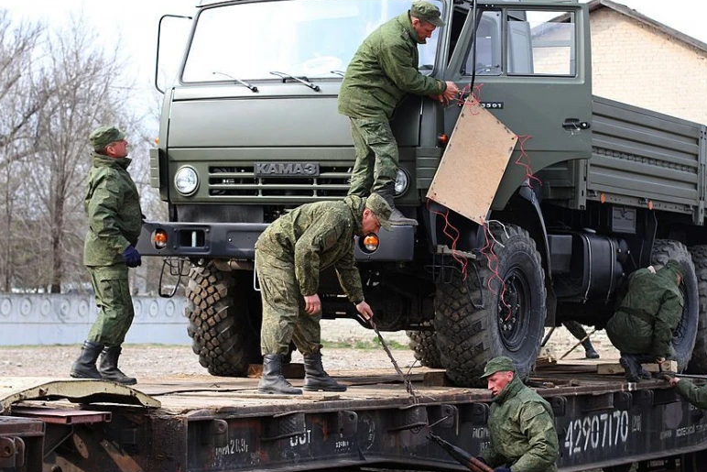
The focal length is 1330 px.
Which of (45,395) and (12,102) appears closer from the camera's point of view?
(45,395)

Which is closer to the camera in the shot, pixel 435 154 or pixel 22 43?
pixel 435 154

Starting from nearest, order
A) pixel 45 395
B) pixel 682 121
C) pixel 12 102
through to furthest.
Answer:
pixel 45 395 < pixel 682 121 < pixel 12 102

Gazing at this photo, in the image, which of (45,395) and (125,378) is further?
(125,378)

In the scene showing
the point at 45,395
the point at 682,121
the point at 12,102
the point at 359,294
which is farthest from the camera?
the point at 12,102

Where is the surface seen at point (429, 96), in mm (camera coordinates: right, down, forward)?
(472, -860, 8180)

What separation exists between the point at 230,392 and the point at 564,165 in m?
3.24

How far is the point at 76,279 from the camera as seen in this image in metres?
47.6

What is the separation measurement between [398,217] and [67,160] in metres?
39.4

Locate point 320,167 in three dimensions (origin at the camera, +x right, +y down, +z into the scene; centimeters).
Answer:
(-21, -43, 834)

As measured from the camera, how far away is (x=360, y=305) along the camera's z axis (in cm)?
753

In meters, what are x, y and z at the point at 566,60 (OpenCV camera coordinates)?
(1.41, -1.16, 8.75)

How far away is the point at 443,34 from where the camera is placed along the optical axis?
8.55 m

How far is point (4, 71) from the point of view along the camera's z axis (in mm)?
44545

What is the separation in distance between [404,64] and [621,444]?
3.57 metres

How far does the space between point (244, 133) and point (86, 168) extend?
3949cm

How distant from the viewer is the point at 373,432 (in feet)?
23.2

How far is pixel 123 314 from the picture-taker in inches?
316

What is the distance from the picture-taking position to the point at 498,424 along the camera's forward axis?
7.84m

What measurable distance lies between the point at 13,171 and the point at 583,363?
118ft

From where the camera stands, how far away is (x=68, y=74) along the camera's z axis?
1796 inches

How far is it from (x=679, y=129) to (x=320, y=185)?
393 cm

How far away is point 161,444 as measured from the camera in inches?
227
